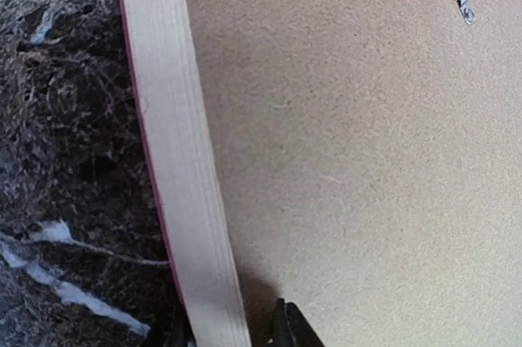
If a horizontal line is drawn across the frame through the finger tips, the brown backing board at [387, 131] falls above it.
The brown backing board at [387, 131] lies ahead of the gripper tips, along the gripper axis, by 4.1 cm.
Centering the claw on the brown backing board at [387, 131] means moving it 5.4 cm to the right and 4.1 cm up.
